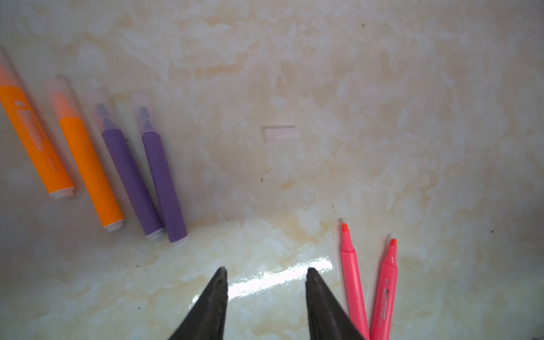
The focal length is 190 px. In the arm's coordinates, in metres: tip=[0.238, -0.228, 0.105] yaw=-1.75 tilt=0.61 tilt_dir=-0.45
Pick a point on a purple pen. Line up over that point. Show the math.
Purple pen: at (161, 175)
Where the gripper would land: (247, 235)
Error right in the image ≈ -0.079 m
Error up in the image ≈ 0.054 m
Image right, in the arm's axes = (cos(yaw), sin(yaw)) = (cos(-1.75), sin(-1.75)) = (-0.178, -0.984)
Image up, in the arm's axes = (-sin(yaw), cos(yaw)) = (0.984, -0.178)
Move = error right × image right + error up × image up = -0.079 × (-0.178, -0.984) + 0.054 × (0.984, -0.178) = (0.067, 0.068) m
Goal = tip + move = (0.238, -0.228) + (0.067, 0.068) = (0.305, -0.160) m
Length of the move = √(0.067² + 0.068²) = 0.095 m
Already lined up (within 0.02 m)? 0.095 ≥ 0.02, so no
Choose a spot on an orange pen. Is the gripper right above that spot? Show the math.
Orange pen: at (93, 176)
Where the gripper would land: (247, 235)
Error right in the image ≈ -0.132 m
Error up in the image ≈ 0.052 m
Image right, in the arm's axes = (cos(yaw), sin(yaw)) = (cos(-1.75), sin(-1.75)) = (-0.178, -0.984)
Image up, in the arm's axes = (-sin(yaw), cos(yaw)) = (0.984, -0.178)
Move = error right × image right + error up × image up = -0.132 × (-0.178, -0.984) + 0.052 × (0.984, -0.178) = (0.075, 0.121) m
Goal = tip + move = (0.238, -0.228) + (0.075, 0.121) = (0.313, -0.107) m
Length of the move = √(0.075² + 0.121²) = 0.142 m
Lined up (within 0.02 m)? 0.142 ≥ 0.02, so no
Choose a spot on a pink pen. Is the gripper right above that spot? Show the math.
Pink pen: at (388, 271)
Where the gripper would land: (247, 235)
Error right in the image ≈ 0.149 m
Error up in the image ≈ -0.038 m
Image right, in the arm's axes = (cos(yaw), sin(yaw)) = (cos(-1.75), sin(-1.75)) = (-0.178, -0.984)
Image up, in the arm's axes = (-sin(yaw), cos(yaw)) = (0.984, -0.178)
Move = error right × image right + error up × image up = 0.149 × (-0.178, -0.984) + (-0.038) × (0.984, -0.178) = (-0.064, -0.140) m
Goal = tip + move = (0.238, -0.228) + (-0.064, -0.140) = (0.174, -0.368) m
Length of the move = √((-0.064)² + (-0.140)²) = 0.154 m
Lined up (within 0.02 m)? 0.154 ≥ 0.02, so no
